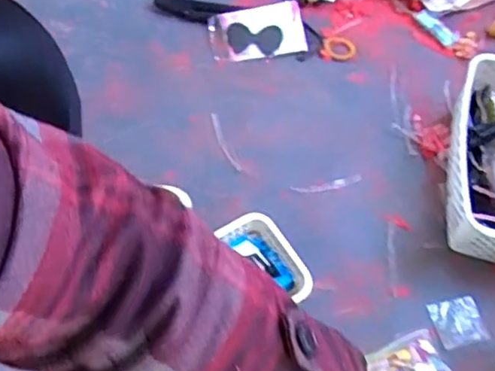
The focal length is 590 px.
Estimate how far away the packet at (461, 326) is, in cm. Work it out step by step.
Opposite edges: (450, 299), (466, 346)
Physical size ~ 6.5 cm
Size in the image = sqrt((466 - 450)**2 + (346 - 299)**2) = 50 px
Distance = focal length * physical size / size in the image = 590 * 6.5 / 50 = 76.7 cm
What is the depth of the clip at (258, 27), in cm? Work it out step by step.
Opposite edges: (210, 43), (303, 24)
Physical size ~ 15.4 cm
Size in the image = sqrt((303 - 210)**2 + (43 - 24)**2) = 95 px
Distance = focal length * physical size / size in the image = 590 * 15.4 / 95 = 95.6 cm
